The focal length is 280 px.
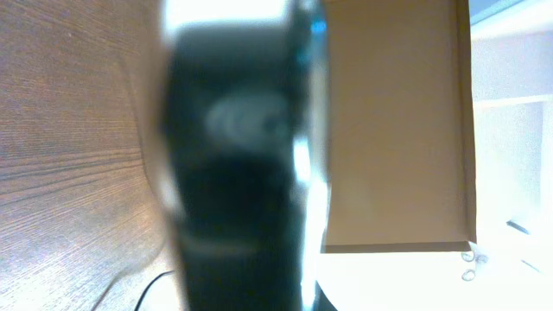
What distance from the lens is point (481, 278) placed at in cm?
248.4

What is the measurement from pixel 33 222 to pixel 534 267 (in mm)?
3344

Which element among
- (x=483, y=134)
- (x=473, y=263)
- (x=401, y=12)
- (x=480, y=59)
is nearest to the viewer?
(x=401, y=12)

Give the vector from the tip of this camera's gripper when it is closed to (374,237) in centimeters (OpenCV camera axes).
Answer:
(32.7, 23.7, 84.1)

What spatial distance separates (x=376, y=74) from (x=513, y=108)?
209.2 centimetres

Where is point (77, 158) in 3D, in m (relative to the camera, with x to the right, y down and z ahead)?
(-0.225, 0.003, 0.314)

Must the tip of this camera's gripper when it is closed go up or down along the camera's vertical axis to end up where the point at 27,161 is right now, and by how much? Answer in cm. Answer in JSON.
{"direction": "up", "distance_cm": 2.9}

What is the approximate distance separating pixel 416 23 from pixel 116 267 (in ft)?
3.241

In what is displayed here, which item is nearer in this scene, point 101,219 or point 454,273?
point 101,219

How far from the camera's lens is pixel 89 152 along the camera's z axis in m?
0.333

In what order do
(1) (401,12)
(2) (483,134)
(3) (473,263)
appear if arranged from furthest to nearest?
(3) (473,263) → (2) (483,134) → (1) (401,12)

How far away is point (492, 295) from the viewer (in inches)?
97.61

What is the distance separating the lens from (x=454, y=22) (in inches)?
33.52

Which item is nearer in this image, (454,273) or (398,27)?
(398,27)

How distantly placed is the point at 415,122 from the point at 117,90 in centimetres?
82.1

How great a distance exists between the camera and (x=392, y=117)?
35.07 inches

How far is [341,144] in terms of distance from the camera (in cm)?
92.2

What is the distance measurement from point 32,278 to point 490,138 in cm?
286.2

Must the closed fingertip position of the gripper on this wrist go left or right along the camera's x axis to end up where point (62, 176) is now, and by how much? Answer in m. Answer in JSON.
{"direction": "left", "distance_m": 0.225}

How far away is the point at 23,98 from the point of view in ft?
0.850

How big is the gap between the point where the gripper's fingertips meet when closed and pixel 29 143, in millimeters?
288

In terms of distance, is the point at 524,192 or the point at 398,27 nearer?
the point at 398,27

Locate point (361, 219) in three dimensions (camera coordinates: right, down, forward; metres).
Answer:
(0.283, 0.213, 0.937)

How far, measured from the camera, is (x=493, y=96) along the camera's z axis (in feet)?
7.071

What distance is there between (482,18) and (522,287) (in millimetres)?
2278

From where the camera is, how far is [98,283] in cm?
32.9

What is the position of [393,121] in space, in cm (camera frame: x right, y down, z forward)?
(37.1, -11.1, 89.1)
